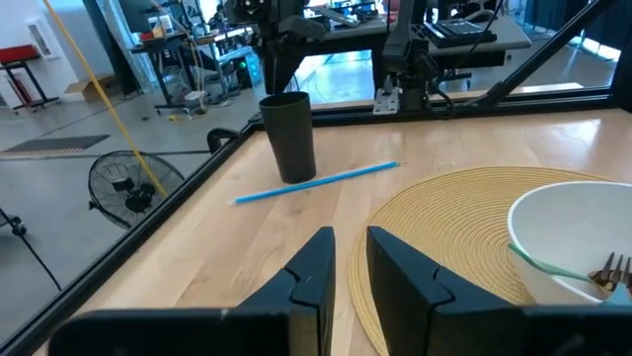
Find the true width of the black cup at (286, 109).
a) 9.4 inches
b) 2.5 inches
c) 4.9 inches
b
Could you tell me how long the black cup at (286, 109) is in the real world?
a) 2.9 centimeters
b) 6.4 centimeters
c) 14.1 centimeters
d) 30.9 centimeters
c
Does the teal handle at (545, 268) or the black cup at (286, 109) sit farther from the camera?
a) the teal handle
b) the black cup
b
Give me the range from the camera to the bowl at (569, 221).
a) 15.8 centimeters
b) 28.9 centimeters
b
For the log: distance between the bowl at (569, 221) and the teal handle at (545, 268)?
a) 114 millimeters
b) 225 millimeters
a
